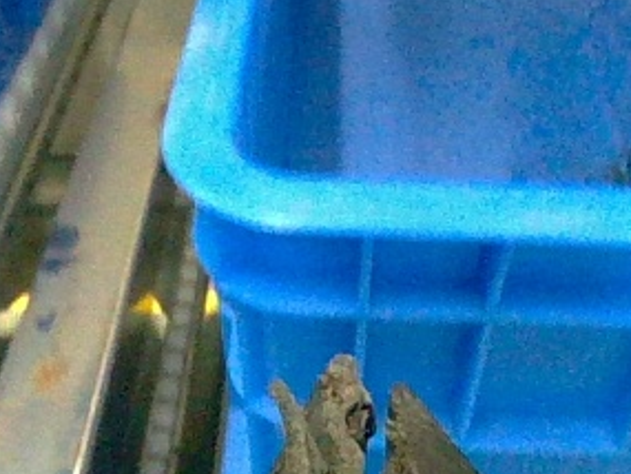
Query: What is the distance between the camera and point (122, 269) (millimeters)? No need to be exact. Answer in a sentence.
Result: Point (122, 269) sits about 372 mm away.
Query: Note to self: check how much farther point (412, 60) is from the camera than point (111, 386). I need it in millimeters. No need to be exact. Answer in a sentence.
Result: Point (412, 60) sits 191 mm further back.
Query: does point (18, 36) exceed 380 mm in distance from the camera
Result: yes
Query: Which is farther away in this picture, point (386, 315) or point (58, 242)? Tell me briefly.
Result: Probably point (58, 242).
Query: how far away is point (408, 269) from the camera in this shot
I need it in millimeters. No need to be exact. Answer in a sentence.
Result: I'd say 187 mm.
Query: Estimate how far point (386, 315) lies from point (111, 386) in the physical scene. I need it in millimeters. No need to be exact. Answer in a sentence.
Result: They're about 178 mm apart.
